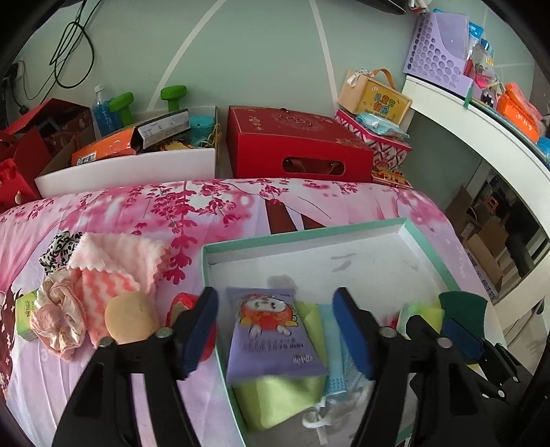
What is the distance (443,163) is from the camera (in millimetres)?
859

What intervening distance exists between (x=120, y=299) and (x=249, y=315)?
108 millimetres

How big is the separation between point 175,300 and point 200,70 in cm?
56.1

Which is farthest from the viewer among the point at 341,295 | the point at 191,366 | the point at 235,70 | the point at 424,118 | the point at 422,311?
the point at 424,118

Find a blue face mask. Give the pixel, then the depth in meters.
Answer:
[339,361], 0.121 meters

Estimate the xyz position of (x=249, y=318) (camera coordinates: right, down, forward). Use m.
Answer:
(-0.018, 0.059, 0.143)

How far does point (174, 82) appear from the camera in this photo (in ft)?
1.33

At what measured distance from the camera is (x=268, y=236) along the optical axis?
8.17 inches

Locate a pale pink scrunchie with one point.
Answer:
[60, 320]

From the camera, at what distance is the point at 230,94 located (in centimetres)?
47.9

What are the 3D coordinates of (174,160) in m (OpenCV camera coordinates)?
(-0.154, -0.118, 0.287)

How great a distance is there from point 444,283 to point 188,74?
0.70m

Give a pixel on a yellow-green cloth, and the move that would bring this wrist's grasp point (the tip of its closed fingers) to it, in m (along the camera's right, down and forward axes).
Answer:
(275, 395), offset (0.001, 0.074, -0.015)

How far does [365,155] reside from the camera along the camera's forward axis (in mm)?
437

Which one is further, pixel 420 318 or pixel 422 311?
pixel 422 311

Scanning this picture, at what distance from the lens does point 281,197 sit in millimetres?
296

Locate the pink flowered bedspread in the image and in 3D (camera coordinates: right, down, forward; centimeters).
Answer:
[223, 206], at (-6.4, -3.9, 26.5)

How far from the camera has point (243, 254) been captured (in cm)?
21.1

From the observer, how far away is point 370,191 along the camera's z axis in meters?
0.36

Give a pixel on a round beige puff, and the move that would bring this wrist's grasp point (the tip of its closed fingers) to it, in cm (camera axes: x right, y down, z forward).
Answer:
(129, 318), offset (-11.3, 2.9, -0.3)

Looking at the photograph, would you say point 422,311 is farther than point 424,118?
No

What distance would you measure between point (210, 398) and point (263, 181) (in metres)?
0.29

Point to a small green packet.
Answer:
(24,309)
